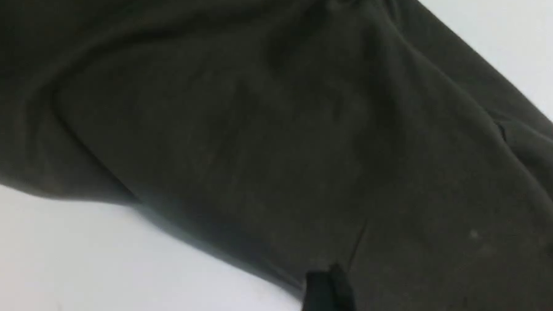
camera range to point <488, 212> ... 32.8 cm
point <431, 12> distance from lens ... 37.1 cm
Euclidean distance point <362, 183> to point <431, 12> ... 12.9 cm
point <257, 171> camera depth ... 31.8 cm
